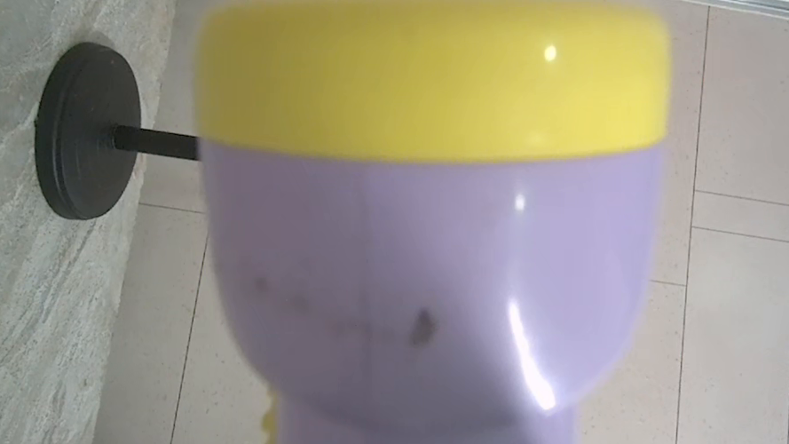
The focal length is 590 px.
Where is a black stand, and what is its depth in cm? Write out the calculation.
Pixel: (92, 139)
Endpoints: (56, 62), (128, 181)
Span in the image = √((128 - 56)² + (181 - 62)²) = 139 px
True span ≈ 10.0 cm
Depth = focal length × true span / span in the image = 590 × 10.0 / 139 = 42.4 cm
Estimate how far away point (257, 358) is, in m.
0.065
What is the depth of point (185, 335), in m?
0.572
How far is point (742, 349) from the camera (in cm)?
62.1
